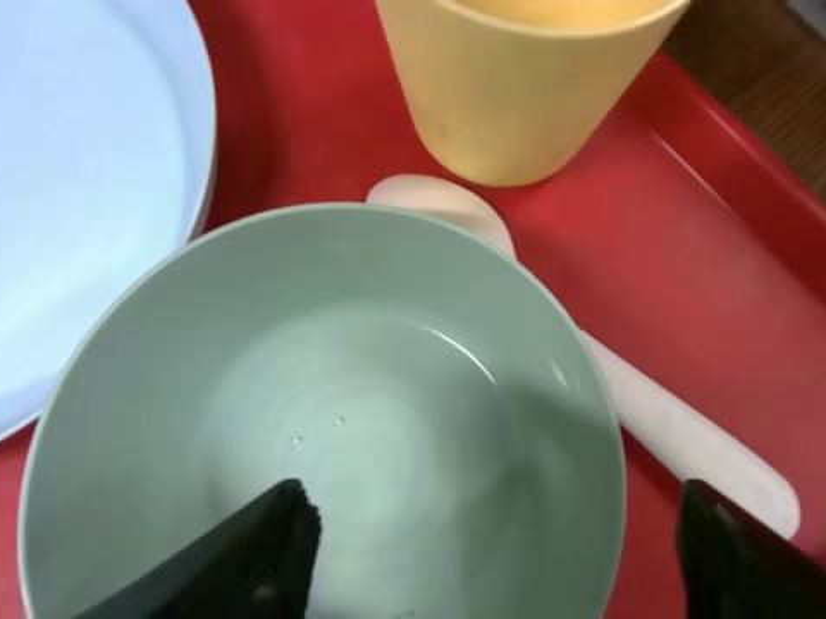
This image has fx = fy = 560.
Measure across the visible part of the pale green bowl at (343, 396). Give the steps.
Real size ≈ 11.9 cm
Edges: (47, 410), (613, 410)
Apparent size = 613 - 47 = 566 px
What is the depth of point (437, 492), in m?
0.154
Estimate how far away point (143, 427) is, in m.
0.132
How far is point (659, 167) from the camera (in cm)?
18.8
